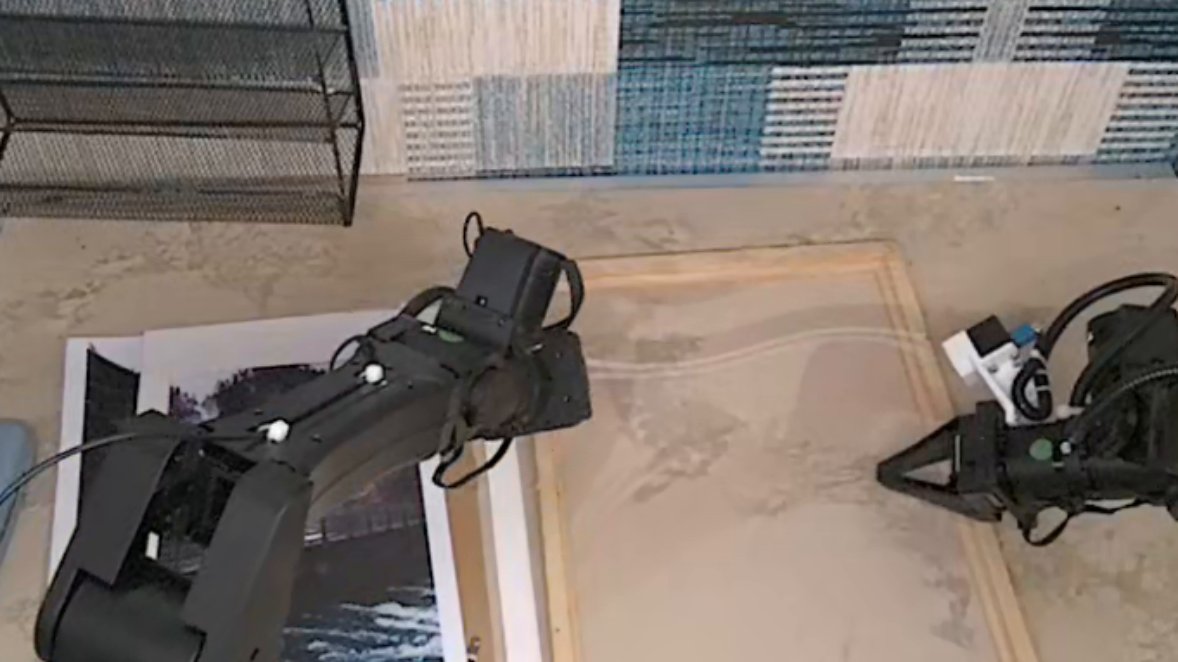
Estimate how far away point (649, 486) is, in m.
1.03
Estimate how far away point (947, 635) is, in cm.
94.7
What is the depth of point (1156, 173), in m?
1.27
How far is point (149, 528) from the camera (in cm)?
61.7
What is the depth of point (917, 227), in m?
1.21
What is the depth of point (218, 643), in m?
0.56
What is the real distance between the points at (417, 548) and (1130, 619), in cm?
52.6
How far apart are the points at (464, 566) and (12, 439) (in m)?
0.37
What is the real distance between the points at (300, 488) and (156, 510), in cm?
8.9
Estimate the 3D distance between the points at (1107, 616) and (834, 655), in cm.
20.7
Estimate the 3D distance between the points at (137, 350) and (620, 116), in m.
0.48
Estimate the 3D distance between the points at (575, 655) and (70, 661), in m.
0.43
